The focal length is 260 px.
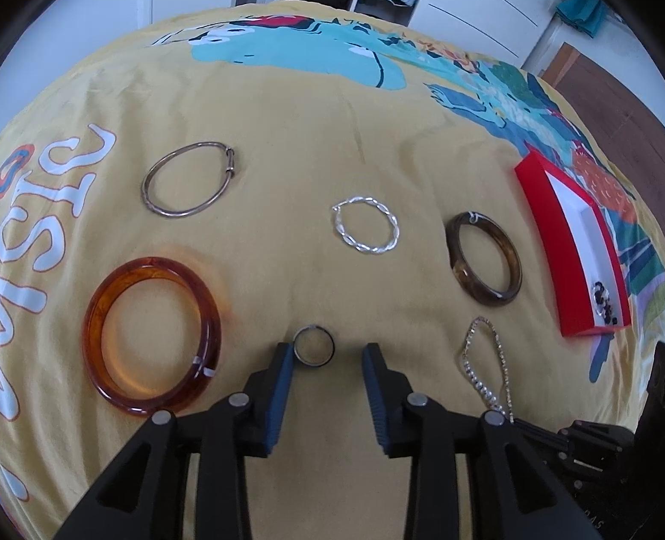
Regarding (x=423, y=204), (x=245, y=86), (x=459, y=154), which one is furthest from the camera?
(x=459, y=154)

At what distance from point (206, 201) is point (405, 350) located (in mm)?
137

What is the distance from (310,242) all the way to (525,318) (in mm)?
165

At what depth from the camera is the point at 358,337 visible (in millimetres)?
121

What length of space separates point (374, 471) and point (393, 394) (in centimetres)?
4.8

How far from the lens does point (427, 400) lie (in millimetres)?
75

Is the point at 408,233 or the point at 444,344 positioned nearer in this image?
the point at 444,344

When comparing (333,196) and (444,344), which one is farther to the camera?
(333,196)

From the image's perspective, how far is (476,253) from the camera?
0.168m

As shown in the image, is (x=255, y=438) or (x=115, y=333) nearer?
(x=255, y=438)

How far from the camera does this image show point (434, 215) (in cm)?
17.0

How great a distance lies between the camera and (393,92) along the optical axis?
0.838 ft

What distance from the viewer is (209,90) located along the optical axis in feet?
0.614

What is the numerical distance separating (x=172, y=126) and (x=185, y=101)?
40mm

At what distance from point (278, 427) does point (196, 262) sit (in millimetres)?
88

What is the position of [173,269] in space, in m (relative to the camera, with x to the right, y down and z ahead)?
(-0.074, -0.001, 0.107)

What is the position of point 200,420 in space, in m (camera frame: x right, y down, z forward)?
(-0.043, 0.048, 0.067)

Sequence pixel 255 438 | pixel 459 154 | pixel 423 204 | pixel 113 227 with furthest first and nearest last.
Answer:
pixel 459 154 > pixel 423 204 > pixel 113 227 > pixel 255 438

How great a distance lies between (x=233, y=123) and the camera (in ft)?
0.561

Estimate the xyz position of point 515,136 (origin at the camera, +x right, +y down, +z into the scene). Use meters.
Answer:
(0.310, -0.231, 0.323)

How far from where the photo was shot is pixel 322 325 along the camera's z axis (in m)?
0.120

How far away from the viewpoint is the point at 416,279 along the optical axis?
14.4 cm

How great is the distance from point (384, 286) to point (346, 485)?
101mm
